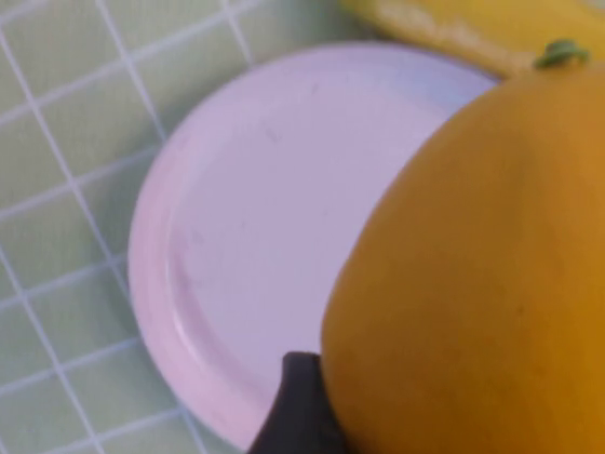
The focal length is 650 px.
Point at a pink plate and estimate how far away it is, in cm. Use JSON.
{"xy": [238, 237], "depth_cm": 28.0}
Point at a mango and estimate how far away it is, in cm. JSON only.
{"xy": [475, 293], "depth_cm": 8.4}
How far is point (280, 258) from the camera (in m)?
0.279
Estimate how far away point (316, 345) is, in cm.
28.3
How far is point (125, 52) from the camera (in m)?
0.279
